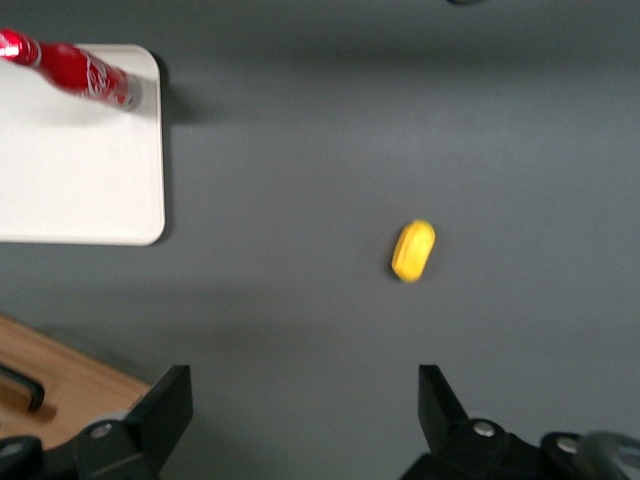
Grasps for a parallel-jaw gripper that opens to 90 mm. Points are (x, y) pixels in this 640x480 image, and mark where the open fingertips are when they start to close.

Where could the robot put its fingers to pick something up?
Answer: [[390, 241], [429, 256]]

